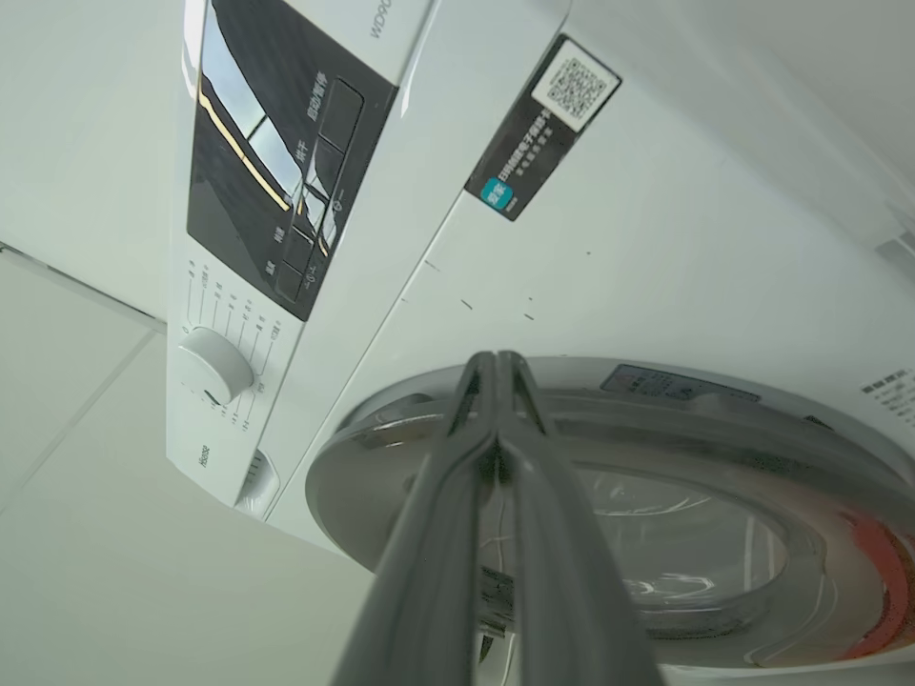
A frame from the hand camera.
Does the dial near (214, 370) fit in 4 centimetres of space side to side? Return JSON.
Answer:
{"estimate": false}
